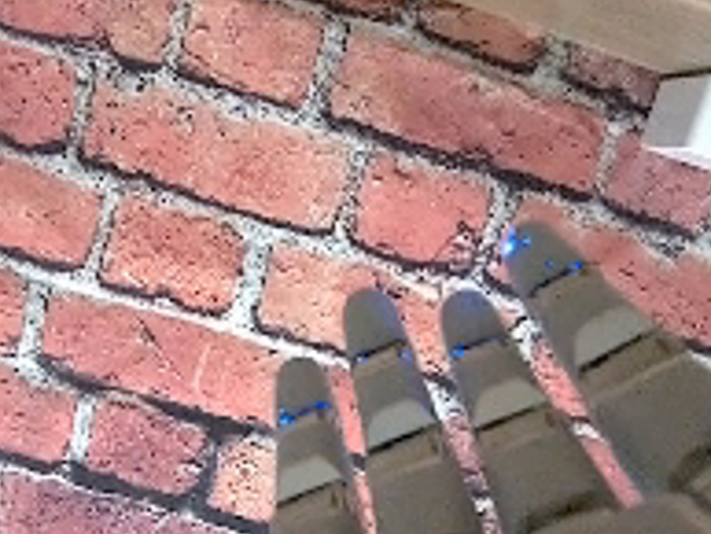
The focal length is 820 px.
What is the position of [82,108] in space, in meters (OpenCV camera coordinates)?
(-0.184, -0.095, 0.544)

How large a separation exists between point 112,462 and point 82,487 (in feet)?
0.098

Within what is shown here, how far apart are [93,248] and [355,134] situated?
0.624 ft

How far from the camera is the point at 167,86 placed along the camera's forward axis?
0.545 m

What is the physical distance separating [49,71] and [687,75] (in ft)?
1.347

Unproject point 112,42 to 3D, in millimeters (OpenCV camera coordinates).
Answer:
(-161, -133, 540)

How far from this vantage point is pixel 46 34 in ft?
1.765

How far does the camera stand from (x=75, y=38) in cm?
53.9

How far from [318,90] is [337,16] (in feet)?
0.144

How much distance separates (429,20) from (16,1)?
269 mm

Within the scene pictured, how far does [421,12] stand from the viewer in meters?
0.564

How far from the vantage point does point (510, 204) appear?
0.566m

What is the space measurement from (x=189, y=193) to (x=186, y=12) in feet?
0.346

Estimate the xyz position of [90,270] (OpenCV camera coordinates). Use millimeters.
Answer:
(-185, 3, 552)

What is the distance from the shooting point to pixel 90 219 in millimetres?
547

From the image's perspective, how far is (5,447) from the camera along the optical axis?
56.2 centimetres

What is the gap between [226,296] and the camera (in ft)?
1.831

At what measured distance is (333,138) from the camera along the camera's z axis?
55.4 cm
